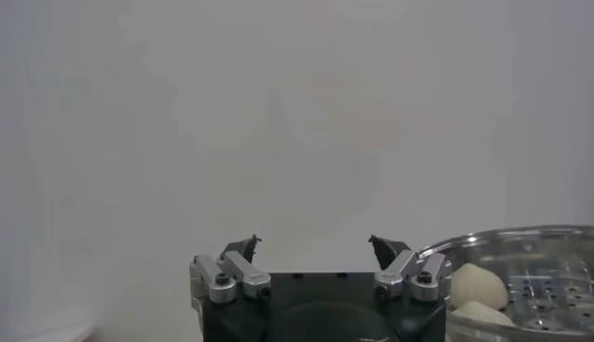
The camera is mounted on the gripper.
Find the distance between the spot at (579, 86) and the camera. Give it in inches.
~27.5 in
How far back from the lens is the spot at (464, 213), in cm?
~70.0 cm
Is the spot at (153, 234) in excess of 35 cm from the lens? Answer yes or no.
Yes
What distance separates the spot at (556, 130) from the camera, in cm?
~70.0 cm
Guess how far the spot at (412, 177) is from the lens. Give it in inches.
~27.2 in
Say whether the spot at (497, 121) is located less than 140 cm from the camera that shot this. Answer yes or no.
Yes
